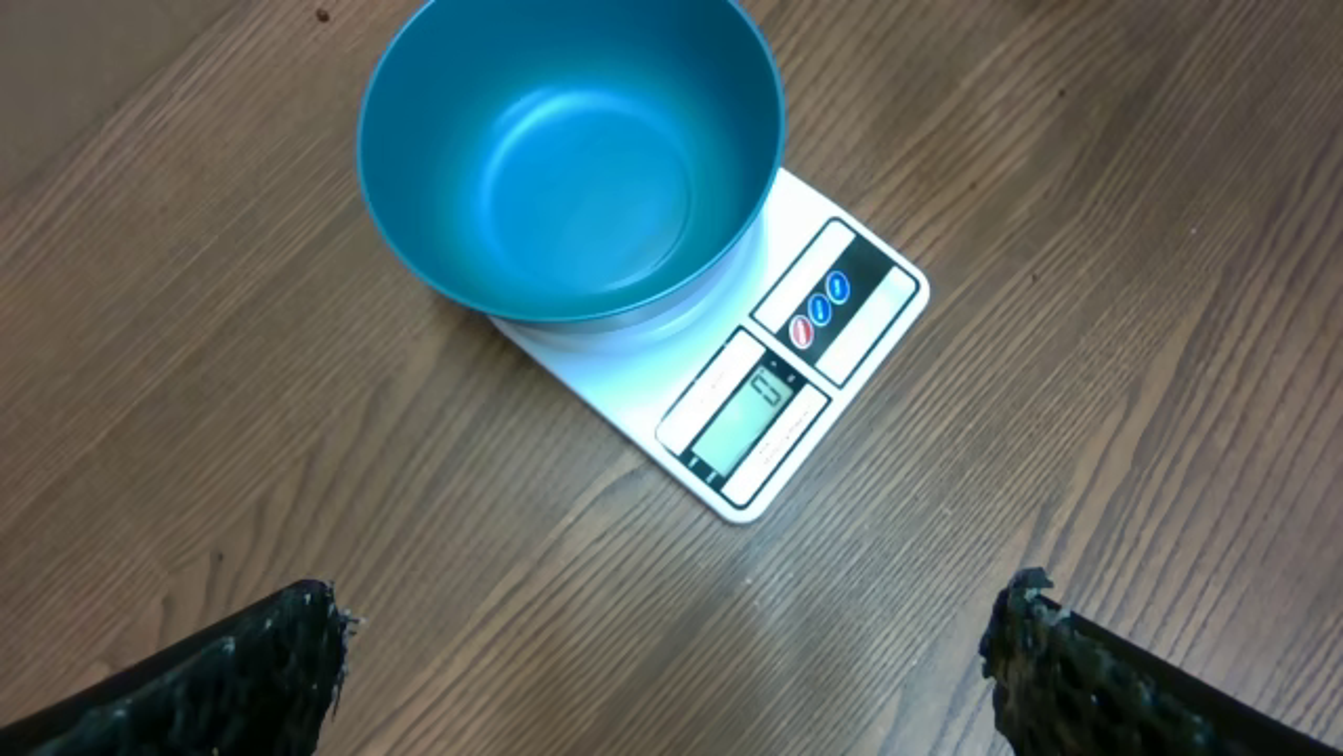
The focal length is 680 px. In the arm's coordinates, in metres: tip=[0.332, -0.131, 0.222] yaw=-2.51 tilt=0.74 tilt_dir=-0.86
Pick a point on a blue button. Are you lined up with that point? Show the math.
Blue button: at (836, 282)
Going straight down, the gripper lands at: (705, 590)
Error right in the image ~ 0.063 m
Error up in the image ~ 0.142 m
Image right, in the arm's axes = (cos(yaw), sin(yaw)) = (cos(-2.51), sin(-2.51)) = (-0.807, -0.590)
Image up, in the arm's axes = (-sin(yaw), cos(yaw)) = (0.590, -0.807)
Move = error right * image right + error up * image up = 0.063 * (-0.807, -0.590) + 0.142 * (0.590, -0.807) = (0.033, -0.152) m
Goal = tip + move = (0.332, -0.131) + (0.033, -0.152) = (0.365, -0.283) m
Length of the move = sqrt(0.033**2 + (-0.152)**2) = 0.156 m
Lined up (within 0.02 m)? 0.156 >= 0.02, so no
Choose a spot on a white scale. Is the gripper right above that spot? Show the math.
White scale: at (725, 381)
Going straight down, the gripper lands at: (705, 590)
Error right in the image ~ 0.010 m
Error up in the image ~ 0.093 m
Image right, in the arm's axes = (cos(yaw), sin(yaw)) = (cos(-2.51), sin(-2.51)) = (-0.807, -0.590)
Image up, in the arm's axes = (-sin(yaw), cos(yaw)) = (0.590, -0.807)
Move = error right * image right + error up * image up = 0.010 * (-0.807, -0.590) + 0.093 * (0.590, -0.807) = (0.047, -0.081) m
Goal = tip + move = (0.332, -0.131) + (0.047, -0.081) = (0.379, -0.212) m
Length of the move = sqrt(0.047**2 + (-0.081)**2) = 0.094 m
Lined up (within 0.02 m)? 0.094 >= 0.02, so no
